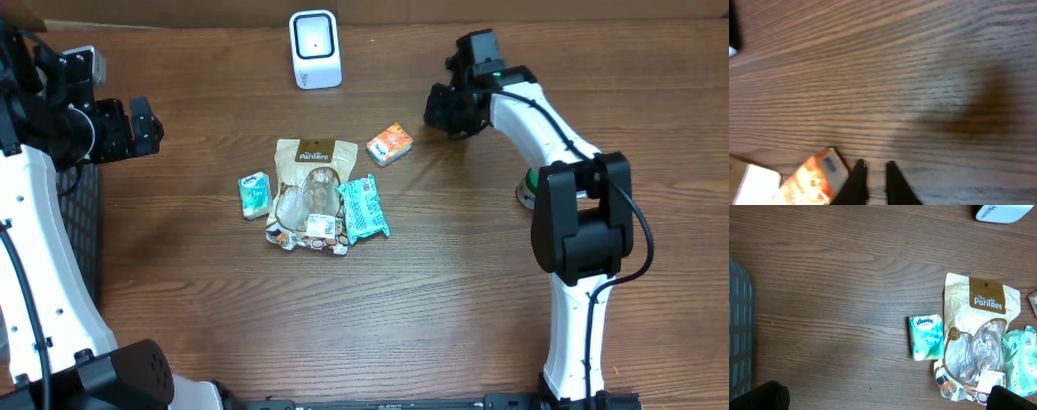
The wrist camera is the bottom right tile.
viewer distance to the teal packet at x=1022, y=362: 39.3 cm.
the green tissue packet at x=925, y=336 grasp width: 5.5 cm.
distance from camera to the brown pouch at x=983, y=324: 37.6 cm.
